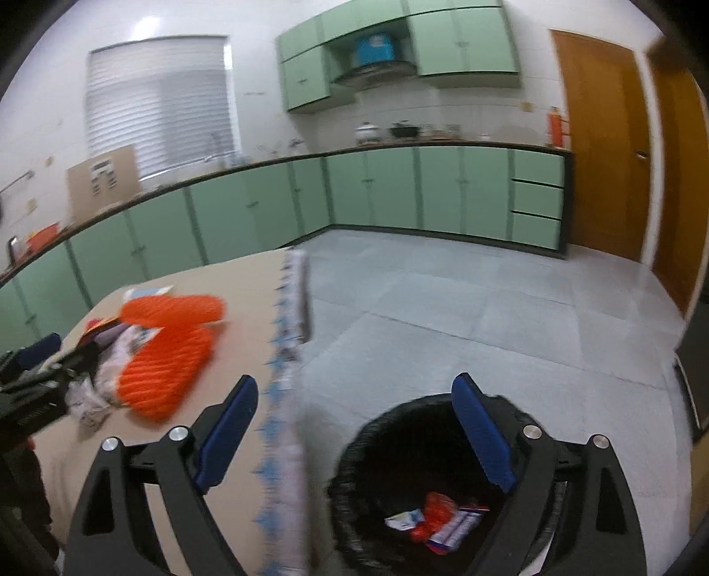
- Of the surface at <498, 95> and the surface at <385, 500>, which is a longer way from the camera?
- the surface at <498, 95>
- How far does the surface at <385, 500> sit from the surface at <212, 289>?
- 48.2 cm
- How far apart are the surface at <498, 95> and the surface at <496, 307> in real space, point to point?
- 195.1 cm
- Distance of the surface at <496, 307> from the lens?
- 116.3 cm
